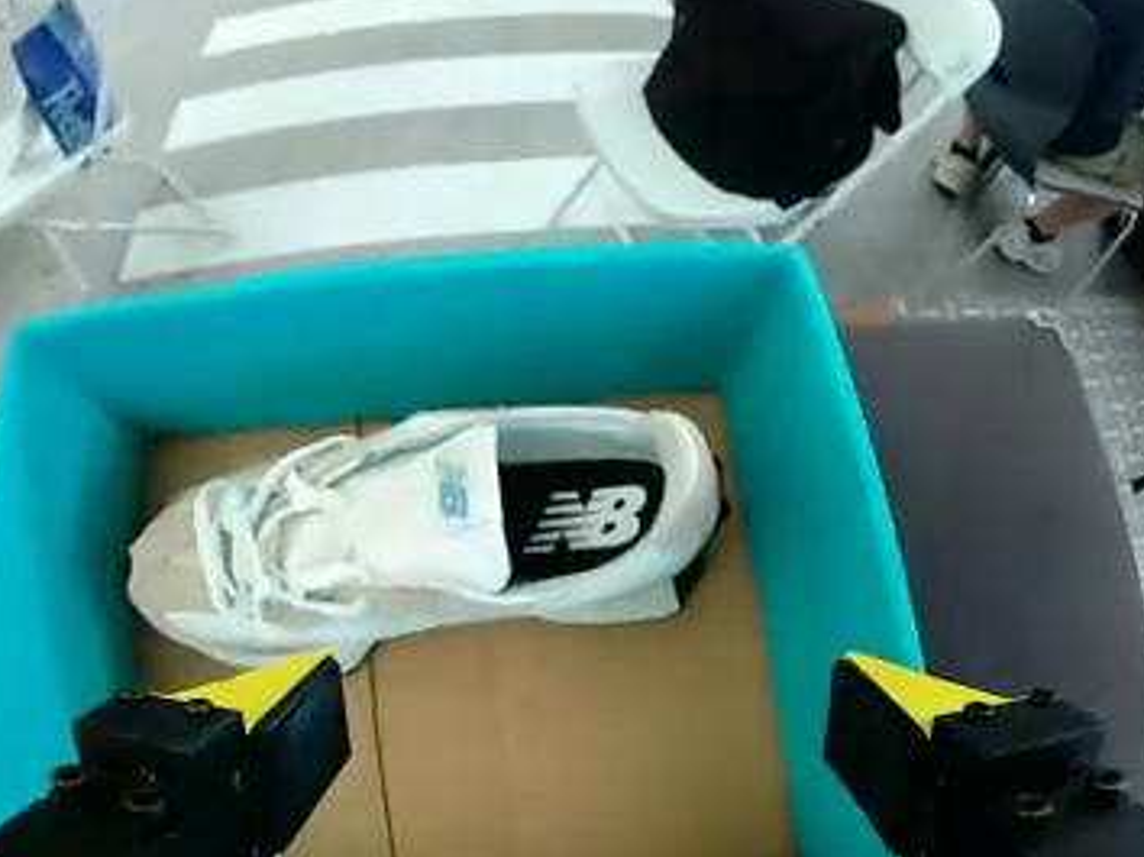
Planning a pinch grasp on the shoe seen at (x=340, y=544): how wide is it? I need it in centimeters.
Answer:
7.9 cm.
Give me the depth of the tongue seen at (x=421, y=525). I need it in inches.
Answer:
9.7 in.
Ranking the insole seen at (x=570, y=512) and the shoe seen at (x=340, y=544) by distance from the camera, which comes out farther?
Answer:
The insole.
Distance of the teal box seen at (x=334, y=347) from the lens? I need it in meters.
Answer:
0.299 m.
